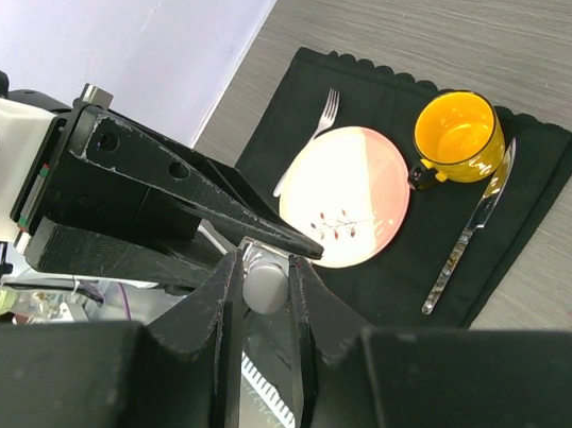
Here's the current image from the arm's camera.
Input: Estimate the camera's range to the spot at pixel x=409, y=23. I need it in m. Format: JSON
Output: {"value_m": 0.622}
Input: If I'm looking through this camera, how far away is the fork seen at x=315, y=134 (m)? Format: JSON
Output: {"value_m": 0.670}
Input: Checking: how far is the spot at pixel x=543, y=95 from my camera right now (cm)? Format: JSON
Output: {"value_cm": 49.7}
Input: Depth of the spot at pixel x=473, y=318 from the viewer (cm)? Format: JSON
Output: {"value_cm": 48.6}
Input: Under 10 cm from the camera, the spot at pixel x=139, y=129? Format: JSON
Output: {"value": false}
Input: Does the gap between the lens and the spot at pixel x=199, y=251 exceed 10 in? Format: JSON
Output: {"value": false}
